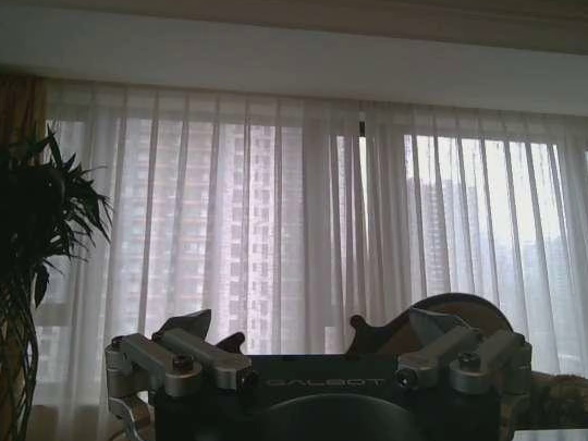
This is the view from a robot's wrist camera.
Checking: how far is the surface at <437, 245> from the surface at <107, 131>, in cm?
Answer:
Around 216.2 centimeters.
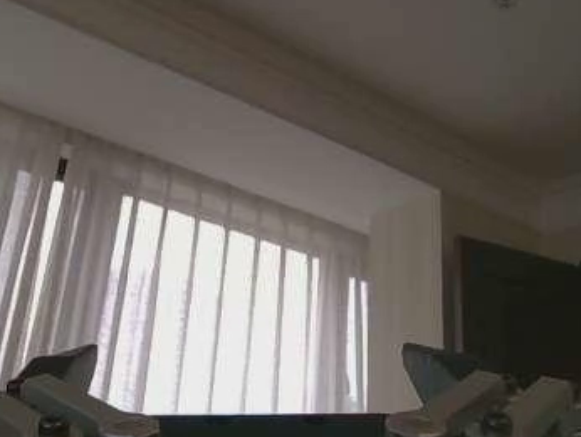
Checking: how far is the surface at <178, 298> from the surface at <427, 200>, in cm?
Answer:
Around 115.2 centimeters.
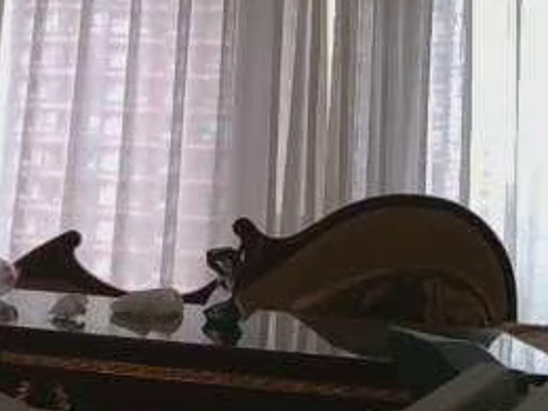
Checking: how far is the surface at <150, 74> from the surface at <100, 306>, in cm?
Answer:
Around 214.9 centimeters.
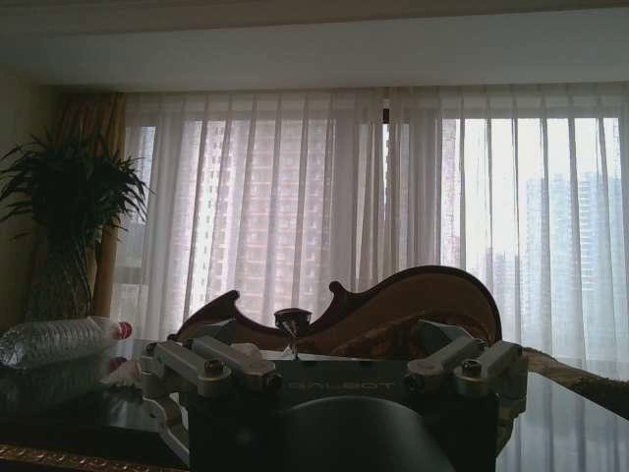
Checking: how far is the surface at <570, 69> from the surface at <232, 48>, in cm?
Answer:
Around 193.3 centimeters.
